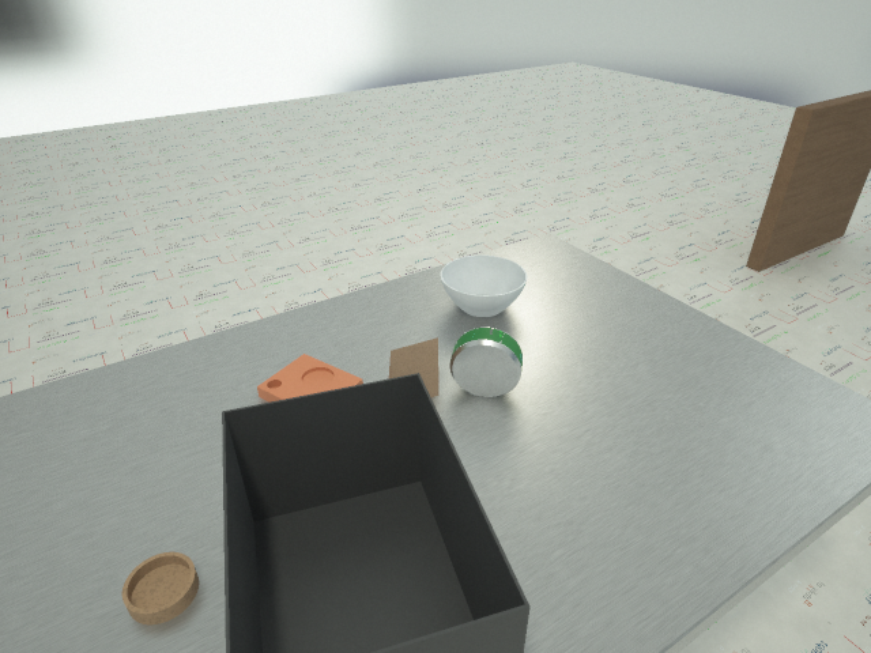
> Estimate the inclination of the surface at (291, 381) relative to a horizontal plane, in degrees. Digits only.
0
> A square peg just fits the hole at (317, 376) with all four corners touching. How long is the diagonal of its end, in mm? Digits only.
40
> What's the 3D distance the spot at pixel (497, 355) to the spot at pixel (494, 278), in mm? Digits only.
270
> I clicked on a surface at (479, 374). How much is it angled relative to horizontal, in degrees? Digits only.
90
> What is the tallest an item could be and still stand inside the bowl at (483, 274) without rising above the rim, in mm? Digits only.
52
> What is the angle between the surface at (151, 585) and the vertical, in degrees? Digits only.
90
